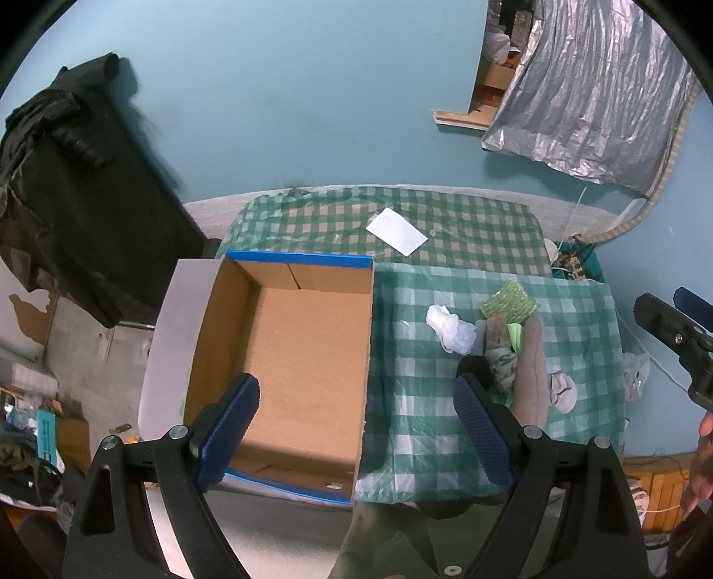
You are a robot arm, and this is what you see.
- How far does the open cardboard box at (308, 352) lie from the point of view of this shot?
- 16.5 inches
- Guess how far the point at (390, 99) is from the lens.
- 24.2 inches
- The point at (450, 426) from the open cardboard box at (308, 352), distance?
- 9.8 inches
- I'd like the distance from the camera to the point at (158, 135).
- 24.7 inches
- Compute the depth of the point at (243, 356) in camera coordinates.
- 16.5 inches
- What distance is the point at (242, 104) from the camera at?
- 23.7 inches
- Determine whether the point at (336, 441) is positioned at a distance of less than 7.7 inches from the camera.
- no
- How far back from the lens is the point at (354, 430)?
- 14.4 inches
